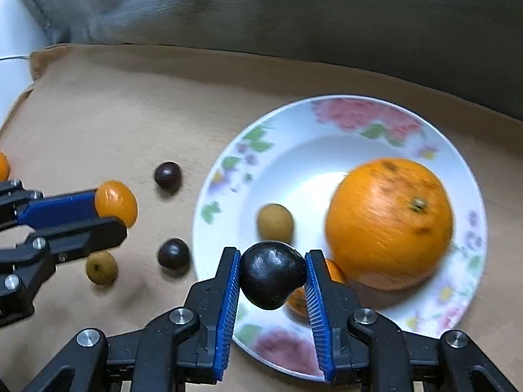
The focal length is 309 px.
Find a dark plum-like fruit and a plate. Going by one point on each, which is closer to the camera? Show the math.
Dark plum-like fruit: at (273, 275), depth: about 11.0 cm
Plate: at (367, 125), depth: about 19.9 cm
Compare the depths: 11.0 < 19.9
Answer: dark plum-like fruit
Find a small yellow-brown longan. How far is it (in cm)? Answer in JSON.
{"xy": [275, 221], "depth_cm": 18.7}
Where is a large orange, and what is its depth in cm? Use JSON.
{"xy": [389, 222], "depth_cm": 13.4}
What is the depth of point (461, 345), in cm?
6.1
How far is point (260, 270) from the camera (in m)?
0.11
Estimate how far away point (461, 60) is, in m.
0.17
